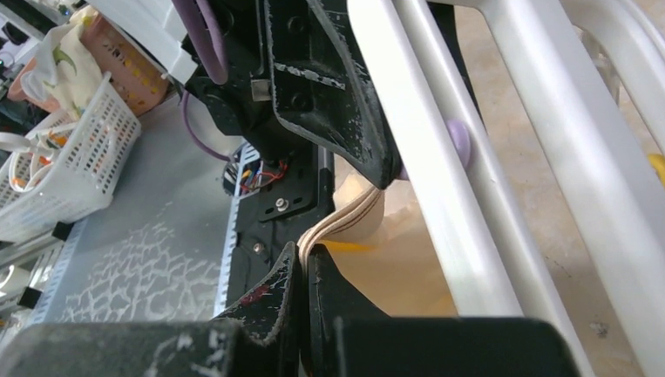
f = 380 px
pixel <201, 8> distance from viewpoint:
10 in
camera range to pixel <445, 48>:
4 in
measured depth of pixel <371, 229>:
6 in
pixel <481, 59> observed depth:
15 in
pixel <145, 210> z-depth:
21 in
